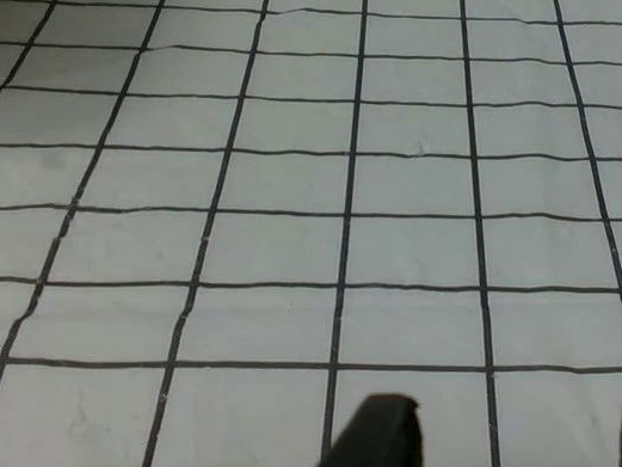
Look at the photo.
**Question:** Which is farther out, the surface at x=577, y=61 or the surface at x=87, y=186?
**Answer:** the surface at x=577, y=61

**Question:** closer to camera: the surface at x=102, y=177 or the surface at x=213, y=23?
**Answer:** the surface at x=102, y=177

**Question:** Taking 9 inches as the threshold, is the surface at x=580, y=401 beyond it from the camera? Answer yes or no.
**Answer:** yes

